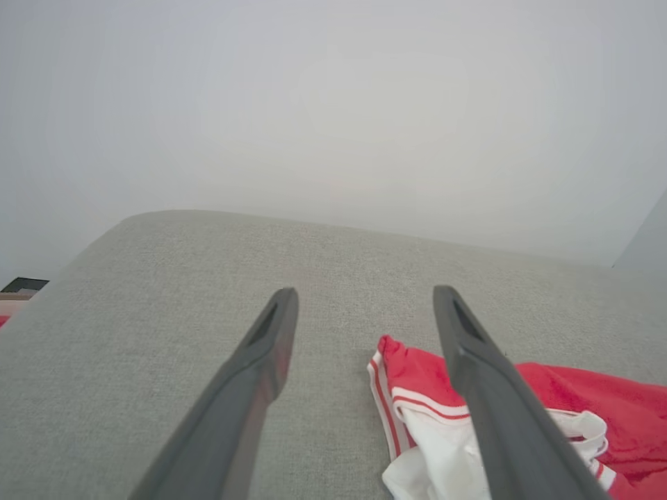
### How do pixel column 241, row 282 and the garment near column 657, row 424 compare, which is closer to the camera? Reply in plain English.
The nearer to the camera, of pixel column 241, row 282 and the garment near column 657, row 424, is the garment near column 657, row 424.

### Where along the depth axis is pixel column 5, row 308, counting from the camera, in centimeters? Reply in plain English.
Pixel column 5, row 308 has a depth from the camera of 61.5 centimeters.

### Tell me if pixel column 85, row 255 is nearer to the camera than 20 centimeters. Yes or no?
No

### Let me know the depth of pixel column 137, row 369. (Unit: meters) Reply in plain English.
Seen from the camera, pixel column 137, row 369 lies at a depth of 0.272 meters.

